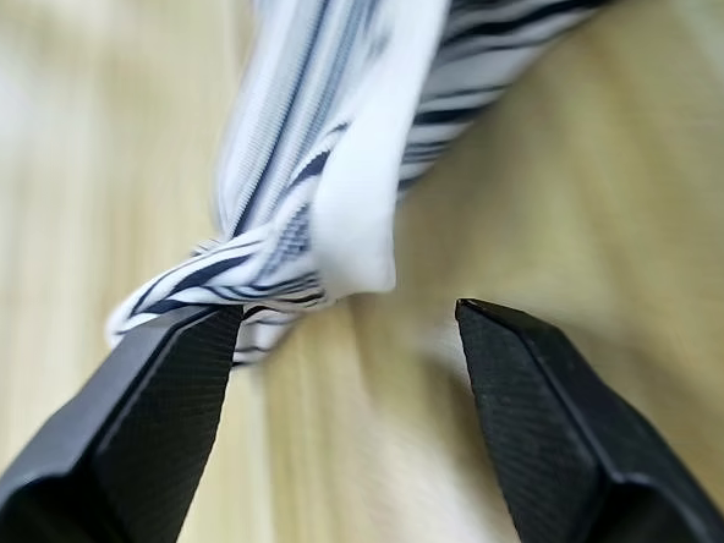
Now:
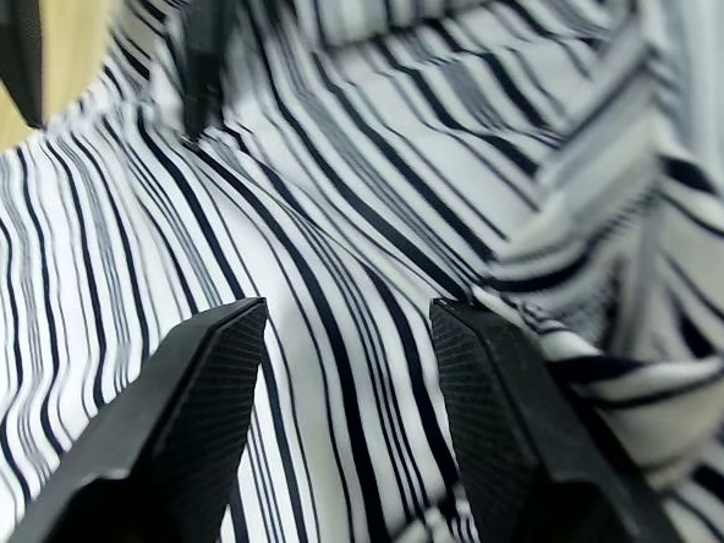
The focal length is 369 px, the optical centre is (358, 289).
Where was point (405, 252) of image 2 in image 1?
moved
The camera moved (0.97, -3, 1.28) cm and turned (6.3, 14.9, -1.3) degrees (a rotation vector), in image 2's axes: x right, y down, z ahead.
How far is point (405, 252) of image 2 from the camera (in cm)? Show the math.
In image 1: it moved, so can't triangulate
Depth ≈ 11.2 cm
